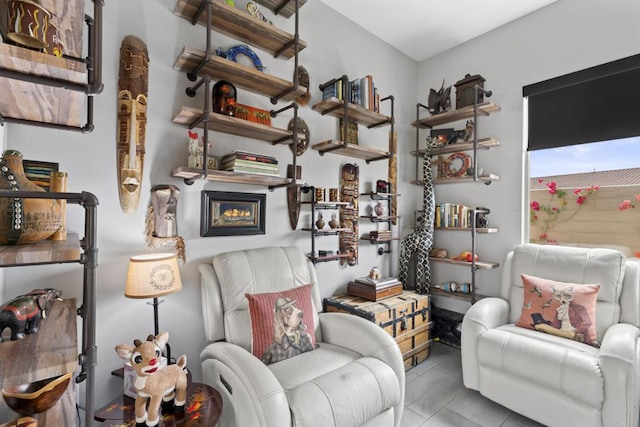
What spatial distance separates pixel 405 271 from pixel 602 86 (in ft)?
7.23

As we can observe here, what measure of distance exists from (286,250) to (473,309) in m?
1.43

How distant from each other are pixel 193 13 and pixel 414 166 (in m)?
2.50

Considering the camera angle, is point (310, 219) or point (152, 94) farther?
point (310, 219)

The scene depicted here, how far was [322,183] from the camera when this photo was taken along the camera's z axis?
8.69 ft

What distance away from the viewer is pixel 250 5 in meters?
2.04

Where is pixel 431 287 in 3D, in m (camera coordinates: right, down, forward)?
(1.16, 0.77, 3.21)

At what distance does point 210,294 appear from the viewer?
1.79 m

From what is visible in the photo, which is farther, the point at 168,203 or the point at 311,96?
the point at 311,96

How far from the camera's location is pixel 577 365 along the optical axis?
1.70 metres

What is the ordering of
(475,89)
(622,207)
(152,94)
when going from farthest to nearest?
(475,89) → (622,207) → (152,94)

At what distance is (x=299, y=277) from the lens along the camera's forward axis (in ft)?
6.91

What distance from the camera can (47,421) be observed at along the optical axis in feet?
2.93

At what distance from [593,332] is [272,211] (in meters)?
2.26

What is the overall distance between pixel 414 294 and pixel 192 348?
1848 millimetres

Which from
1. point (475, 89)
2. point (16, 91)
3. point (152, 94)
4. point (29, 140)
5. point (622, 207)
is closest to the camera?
point (16, 91)

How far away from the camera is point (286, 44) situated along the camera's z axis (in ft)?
7.13

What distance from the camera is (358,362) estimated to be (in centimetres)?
165

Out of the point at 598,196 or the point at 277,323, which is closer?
the point at 277,323

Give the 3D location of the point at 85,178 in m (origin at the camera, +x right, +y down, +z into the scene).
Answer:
(-1.21, -0.18, 1.59)

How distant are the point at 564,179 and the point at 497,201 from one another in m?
0.54

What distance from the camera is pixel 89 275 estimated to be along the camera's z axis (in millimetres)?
740

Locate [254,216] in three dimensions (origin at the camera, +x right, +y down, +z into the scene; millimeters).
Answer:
(-470, 22, 2217)
